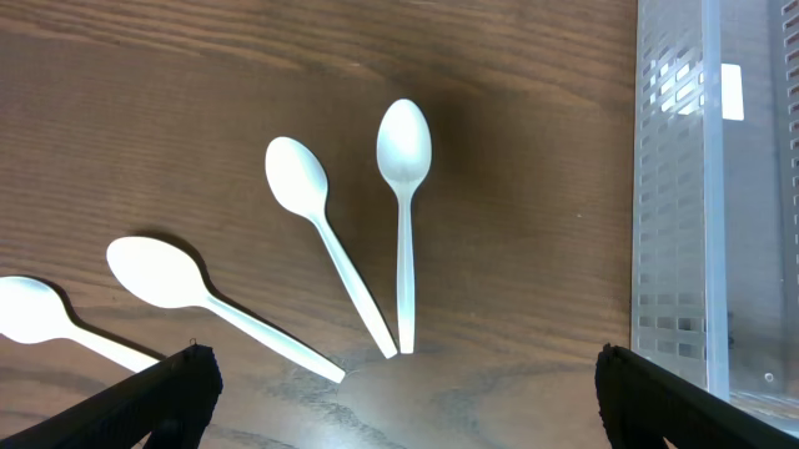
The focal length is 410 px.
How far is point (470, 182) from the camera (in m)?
0.28
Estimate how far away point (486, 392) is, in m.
0.26
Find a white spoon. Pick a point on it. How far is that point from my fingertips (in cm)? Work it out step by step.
Where the fingertips would meet: at (399, 368), depth: about 9.5 cm
White spoon: at (403, 135), depth: about 27.6 cm
Ahead = object depth - fingertip depth = 27.6 - 9.5 = 18.1 cm
Right of the fingertips: about 0.1 cm
Down from the fingertips: about -9.5 cm
Total distance = sqrt(ahead^2 + right^2 + down^2) = sqrt(18.1^2 + 0.1^2 + (-9.5)^2) = 20.4 cm
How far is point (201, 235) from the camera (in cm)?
27.1
